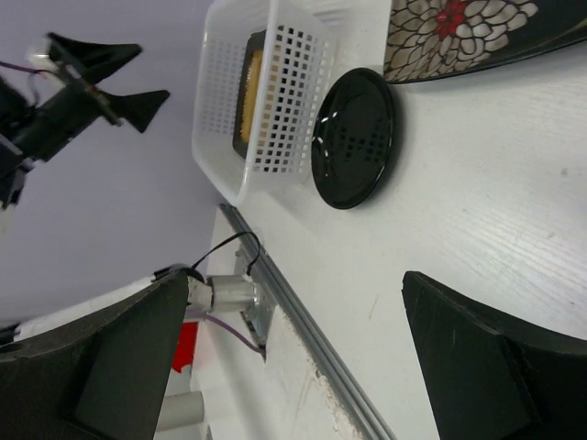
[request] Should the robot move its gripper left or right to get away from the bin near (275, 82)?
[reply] right
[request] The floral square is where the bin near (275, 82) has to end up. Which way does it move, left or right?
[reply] right
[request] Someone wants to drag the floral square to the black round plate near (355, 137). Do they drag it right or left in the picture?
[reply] left
